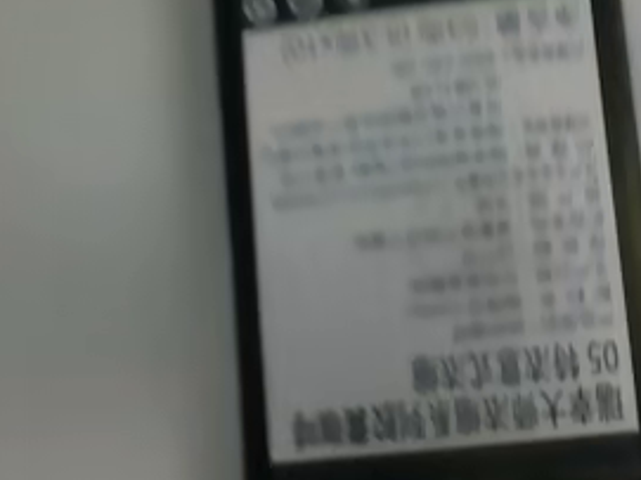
- What's the depth of the box at <436, 266> in this frame in millimetres?
- 217 mm.
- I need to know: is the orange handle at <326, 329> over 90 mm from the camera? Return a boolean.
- Not found.
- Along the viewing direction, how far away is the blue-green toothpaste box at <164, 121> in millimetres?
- Not in this picture.
- Compare the depth of the point at <157, 100> and the point at <571, 88>. Which is farther?
- The point at <157, 100>.
